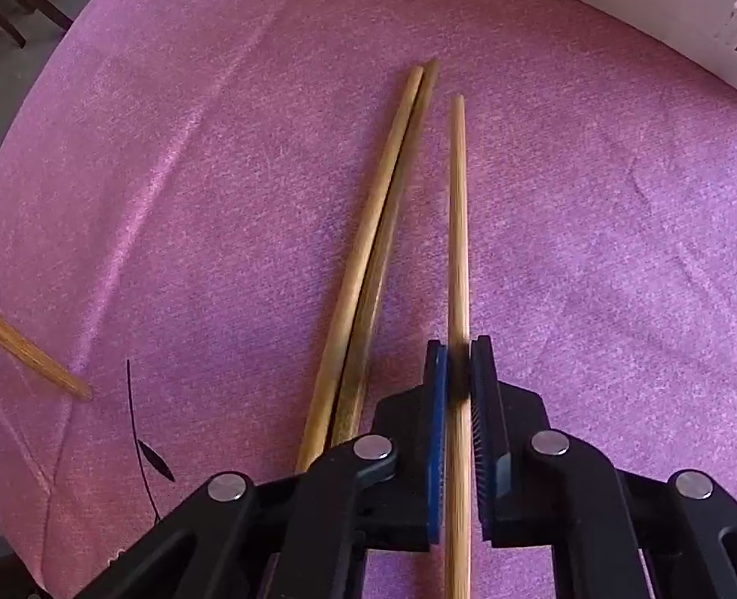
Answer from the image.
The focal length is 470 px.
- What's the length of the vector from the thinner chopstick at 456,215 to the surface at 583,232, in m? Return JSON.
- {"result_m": 0.041}
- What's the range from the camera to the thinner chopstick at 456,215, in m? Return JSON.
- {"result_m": 0.136}
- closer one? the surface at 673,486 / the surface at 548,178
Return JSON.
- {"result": "surface at 673,486"}
